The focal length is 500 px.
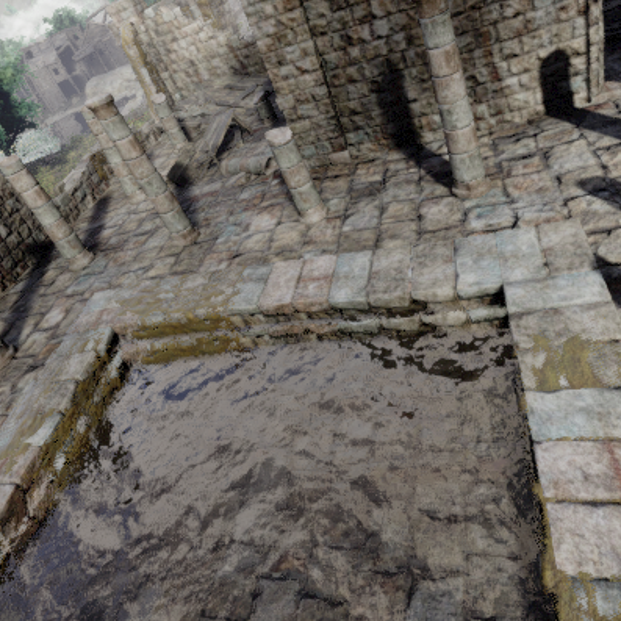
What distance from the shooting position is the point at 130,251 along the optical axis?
13.4m

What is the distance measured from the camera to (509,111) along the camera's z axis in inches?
449

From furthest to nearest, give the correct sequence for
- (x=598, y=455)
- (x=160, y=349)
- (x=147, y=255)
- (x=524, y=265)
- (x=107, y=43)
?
(x=107, y=43) → (x=147, y=255) → (x=160, y=349) → (x=524, y=265) → (x=598, y=455)

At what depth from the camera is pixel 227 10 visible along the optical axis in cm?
2943

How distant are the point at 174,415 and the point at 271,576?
332 cm

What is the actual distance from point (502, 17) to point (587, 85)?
2.46 m

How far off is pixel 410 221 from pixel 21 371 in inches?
347

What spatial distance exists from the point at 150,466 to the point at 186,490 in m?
0.91

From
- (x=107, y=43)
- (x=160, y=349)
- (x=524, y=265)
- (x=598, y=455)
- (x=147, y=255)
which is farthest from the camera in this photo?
(x=107, y=43)

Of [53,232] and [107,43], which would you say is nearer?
[53,232]

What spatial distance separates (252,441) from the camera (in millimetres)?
7650

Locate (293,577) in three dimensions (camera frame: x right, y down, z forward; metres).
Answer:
(-0.21, 2.93, 6.08)

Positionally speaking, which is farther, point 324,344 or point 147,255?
point 147,255

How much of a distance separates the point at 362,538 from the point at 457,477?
51.3 inches

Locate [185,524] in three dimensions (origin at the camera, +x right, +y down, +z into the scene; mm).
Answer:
(-1685, 2791, 7087)

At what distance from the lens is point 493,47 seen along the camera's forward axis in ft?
34.3

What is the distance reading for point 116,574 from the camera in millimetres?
6944

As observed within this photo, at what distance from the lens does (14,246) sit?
1457 centimetres

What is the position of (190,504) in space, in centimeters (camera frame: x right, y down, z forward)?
(-167, 260, 728)

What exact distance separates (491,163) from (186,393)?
7.74 metres

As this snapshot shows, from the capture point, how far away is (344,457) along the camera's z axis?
22.8ft

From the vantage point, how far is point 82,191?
1719 centimetres

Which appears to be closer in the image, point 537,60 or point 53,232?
point 537,60
